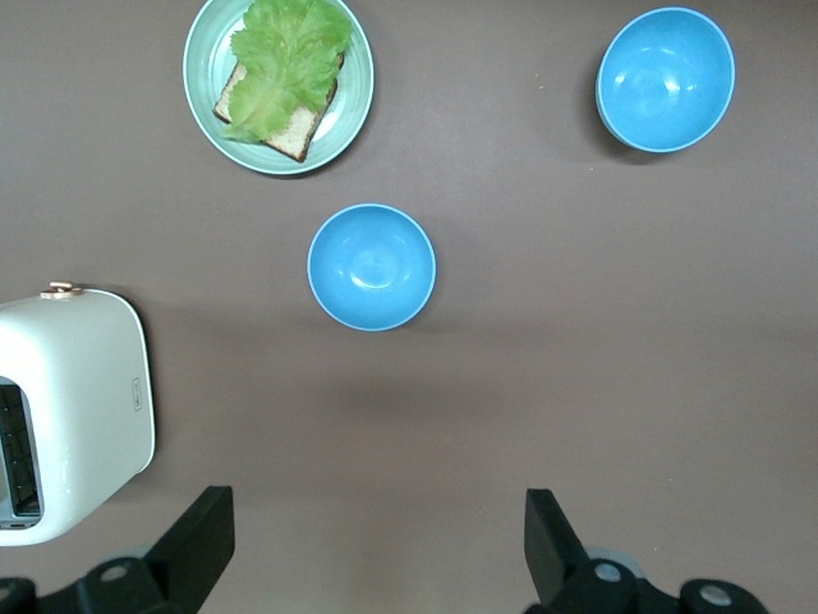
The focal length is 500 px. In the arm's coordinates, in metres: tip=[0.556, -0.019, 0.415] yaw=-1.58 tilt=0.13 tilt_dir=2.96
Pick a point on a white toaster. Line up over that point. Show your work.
White toaster: pixel (78, 431)
Where the gripper would land: (411, 294)
Offset right in the image ≈ -0.315 m
Offset up in the image ≈ -0.108 m
Image right, in the arm's axes = (cos(yaw), sin(yaw)) = (cos(-1.58), sin(-1.58)) = (-0.009, -1.000)
Image up, in the arm's axes = (-sin(yaw), cos(yaw)) = (1.000, -0.009)
Move = offset right × image right + offset up × image up = -0.315 × (-0.009, -1.000) + (-0.108) × (1.000, -0.009) = (-0.105, 0.316) m
Goal = tip + move = (0.556, -0.019) + (-0.105, 0.316) = (0.451, 0.297) m
Distance to move = √((-0.105)² + 0.316²) = 0.333 m
Lined up already (within 0.02 m)? 0.333 ≥ 0.02, so no
